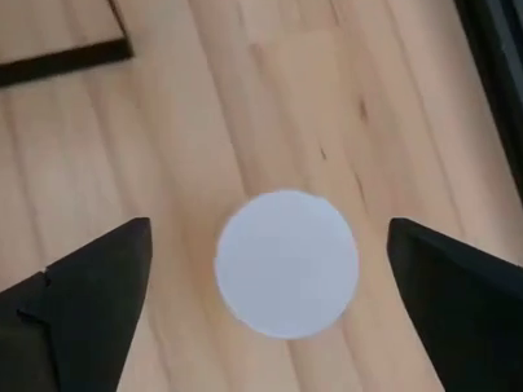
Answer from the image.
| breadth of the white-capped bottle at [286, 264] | 1.8 in |
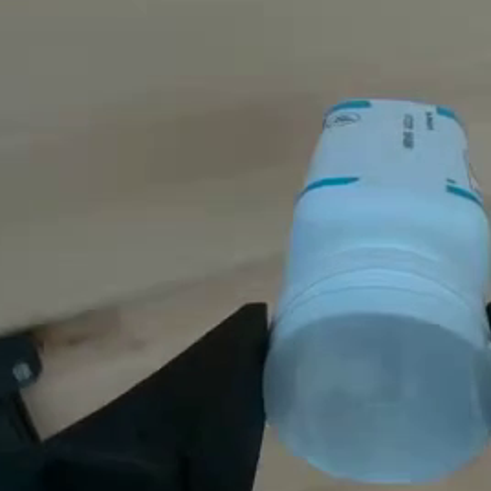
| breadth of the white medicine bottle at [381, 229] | 1.3 in |
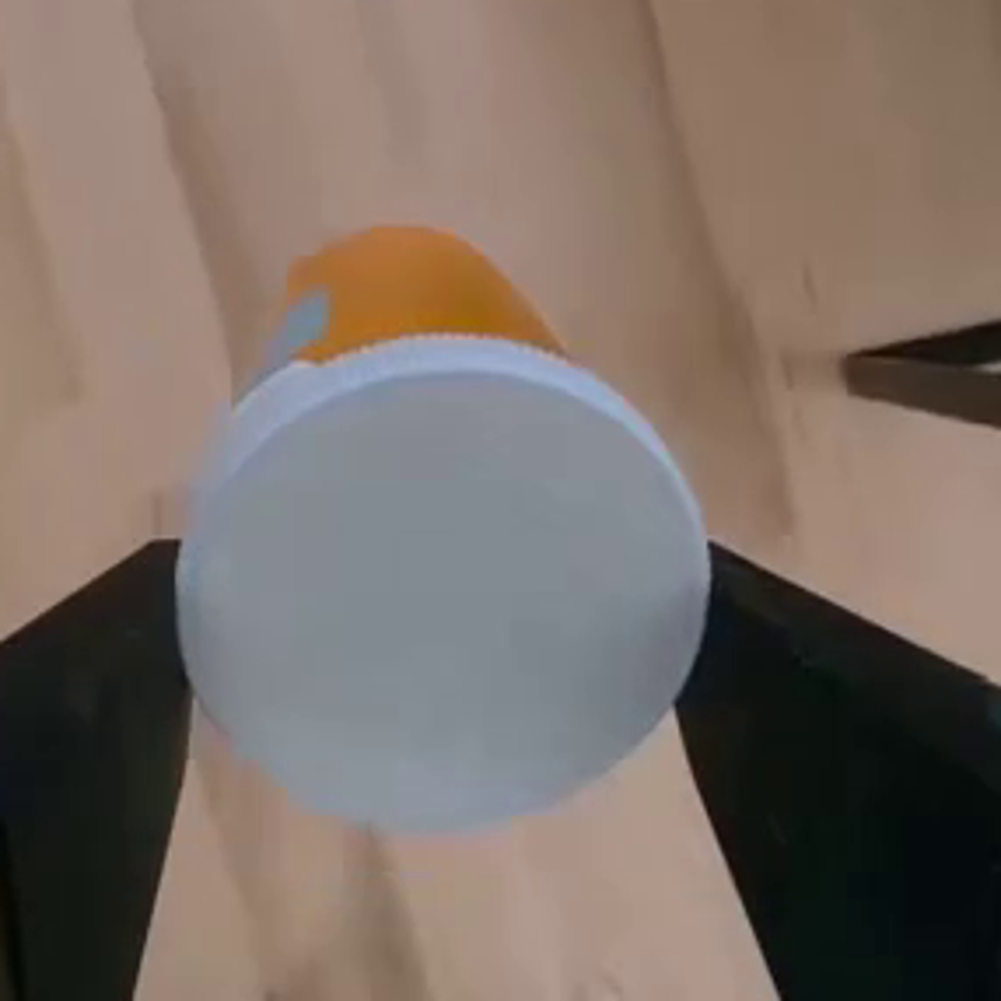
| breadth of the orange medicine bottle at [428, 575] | 1.8 in |
